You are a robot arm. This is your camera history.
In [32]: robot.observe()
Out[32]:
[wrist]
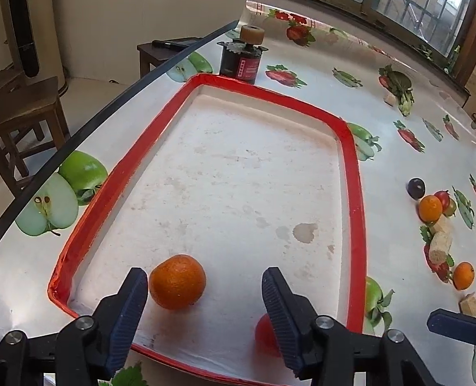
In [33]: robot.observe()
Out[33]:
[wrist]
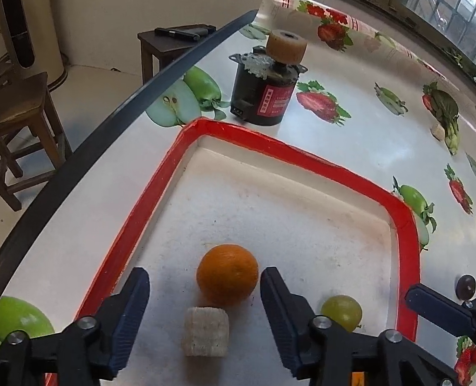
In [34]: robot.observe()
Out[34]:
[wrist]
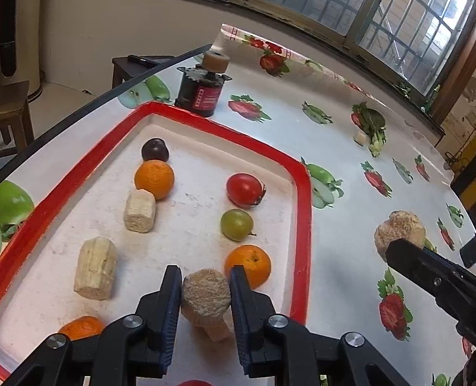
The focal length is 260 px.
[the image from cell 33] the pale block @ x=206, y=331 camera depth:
11.3 cm
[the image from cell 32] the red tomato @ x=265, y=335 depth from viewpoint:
13.5 cm
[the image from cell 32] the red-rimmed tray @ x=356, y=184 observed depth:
23.9 cm
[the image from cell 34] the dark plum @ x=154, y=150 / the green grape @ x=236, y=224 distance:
10.5 cm
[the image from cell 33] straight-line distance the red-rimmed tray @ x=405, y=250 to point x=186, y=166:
19.6 cm
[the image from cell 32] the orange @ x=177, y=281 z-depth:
13.5 cm
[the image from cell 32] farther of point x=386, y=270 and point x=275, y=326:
Point x=386, y=270
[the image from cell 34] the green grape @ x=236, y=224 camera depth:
20.9 cm
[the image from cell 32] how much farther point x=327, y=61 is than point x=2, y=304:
43.5 cm
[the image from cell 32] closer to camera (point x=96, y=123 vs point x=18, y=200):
Point x=18, y=200
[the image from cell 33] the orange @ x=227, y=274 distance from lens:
12.6 cm
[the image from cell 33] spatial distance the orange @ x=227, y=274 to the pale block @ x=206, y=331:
3.2 cm
